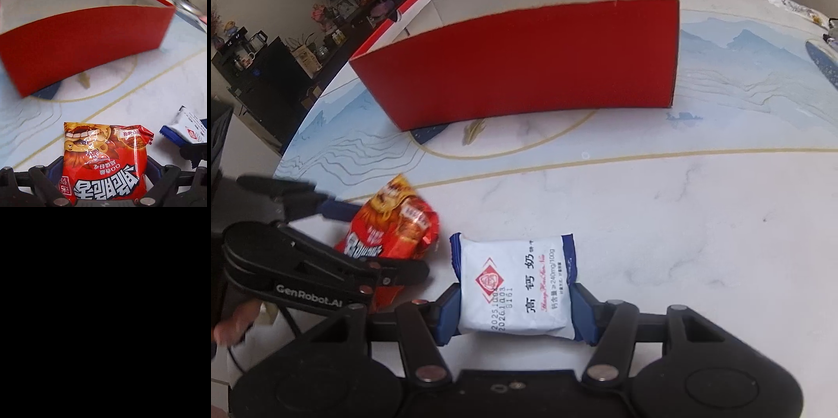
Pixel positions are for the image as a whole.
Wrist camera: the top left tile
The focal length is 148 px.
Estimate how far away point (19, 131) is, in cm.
16.4
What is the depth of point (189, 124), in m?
0.155
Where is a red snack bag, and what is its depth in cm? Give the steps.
Position in the image: (104, 159)
Edges: (63, 162), (146, 166)
Span in the image = √((146 - 63)² + (166 - 162)²) = 83 px
Actual span ≈ 7.7 cm
Depth = focal length × actual span / span in the image = 148 × 7.7 / 83 = 13.7 cm
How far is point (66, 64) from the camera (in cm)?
19.1
